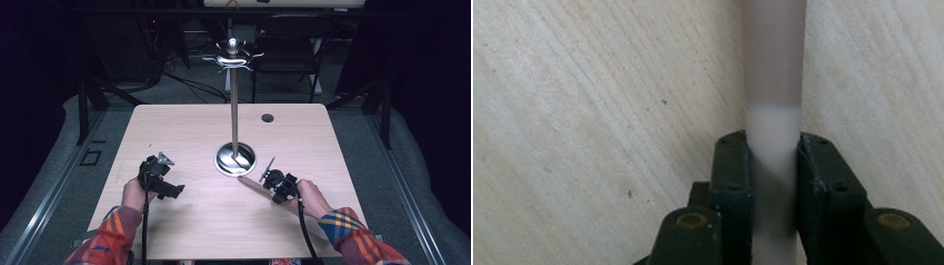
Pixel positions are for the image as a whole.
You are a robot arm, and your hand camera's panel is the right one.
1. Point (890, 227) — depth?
6.6 centimeters
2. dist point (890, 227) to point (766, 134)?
3.2 centimeters
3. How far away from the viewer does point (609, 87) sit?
10.8 centimeters
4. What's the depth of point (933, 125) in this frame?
11.0 centimeters
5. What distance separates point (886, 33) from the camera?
10.6 centimeters
